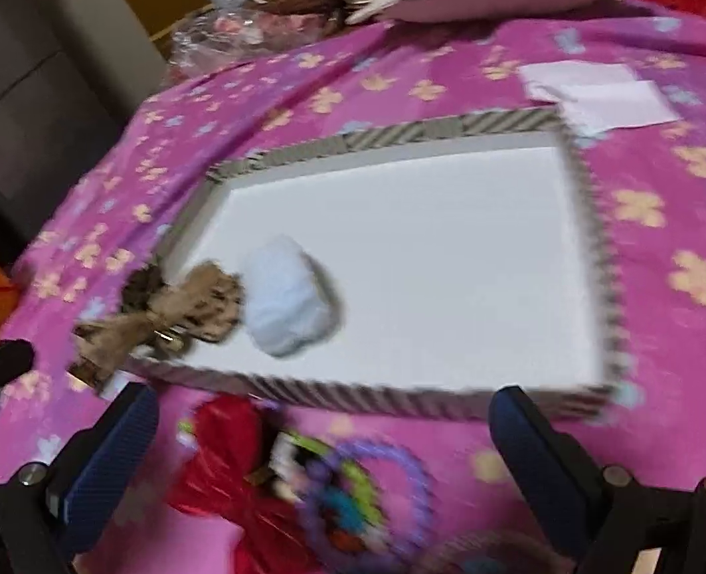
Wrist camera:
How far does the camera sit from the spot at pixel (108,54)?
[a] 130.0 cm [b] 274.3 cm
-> a
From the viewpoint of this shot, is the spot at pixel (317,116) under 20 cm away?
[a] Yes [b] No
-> b
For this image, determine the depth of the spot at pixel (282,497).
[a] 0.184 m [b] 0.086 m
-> a
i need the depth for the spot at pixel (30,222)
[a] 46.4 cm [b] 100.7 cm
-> b
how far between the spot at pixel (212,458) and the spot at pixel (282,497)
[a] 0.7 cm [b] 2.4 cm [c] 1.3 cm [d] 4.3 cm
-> d
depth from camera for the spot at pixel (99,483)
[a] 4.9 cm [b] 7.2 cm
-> b
